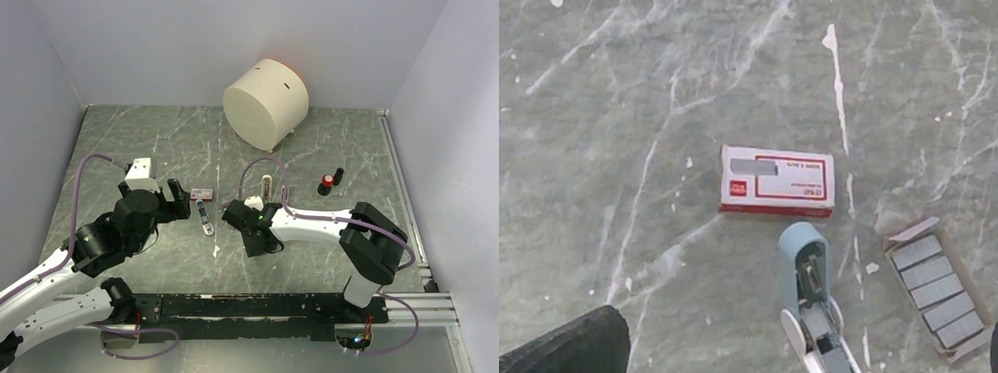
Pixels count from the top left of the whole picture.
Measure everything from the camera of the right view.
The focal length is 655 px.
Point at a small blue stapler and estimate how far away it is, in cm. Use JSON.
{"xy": [821, 333], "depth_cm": 36.8}
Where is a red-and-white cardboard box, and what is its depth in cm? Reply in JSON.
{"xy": [778, 178], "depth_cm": 39.1}
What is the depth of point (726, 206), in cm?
38.2
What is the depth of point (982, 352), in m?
0.41
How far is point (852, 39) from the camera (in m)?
0.46
